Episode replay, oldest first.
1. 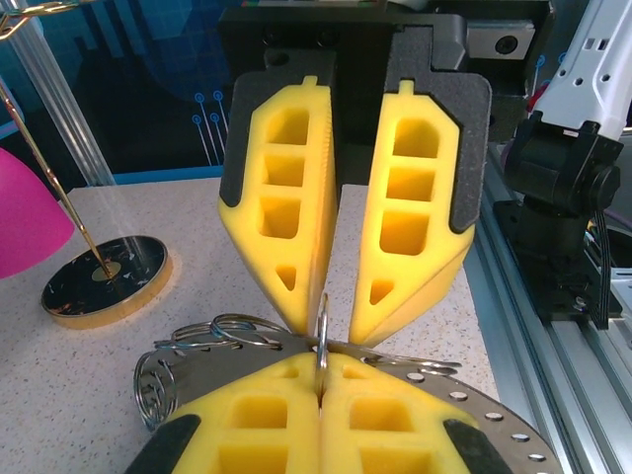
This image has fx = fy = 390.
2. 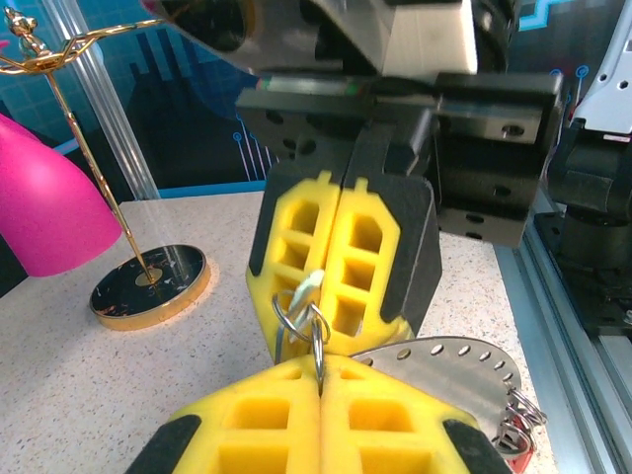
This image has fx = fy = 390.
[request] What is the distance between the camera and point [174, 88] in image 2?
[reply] Approximately 29.0 inches.
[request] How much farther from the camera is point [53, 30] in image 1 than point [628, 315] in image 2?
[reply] 13.1 inches.
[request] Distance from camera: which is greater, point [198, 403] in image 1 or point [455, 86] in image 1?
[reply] Point [455, 86] in image 1.
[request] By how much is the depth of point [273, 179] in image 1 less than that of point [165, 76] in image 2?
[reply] 24.6 inches.
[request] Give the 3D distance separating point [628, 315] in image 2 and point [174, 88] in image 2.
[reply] Approximately 30.2 inches.
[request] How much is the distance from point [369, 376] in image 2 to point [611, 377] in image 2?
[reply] Approximately 12.7 inches.
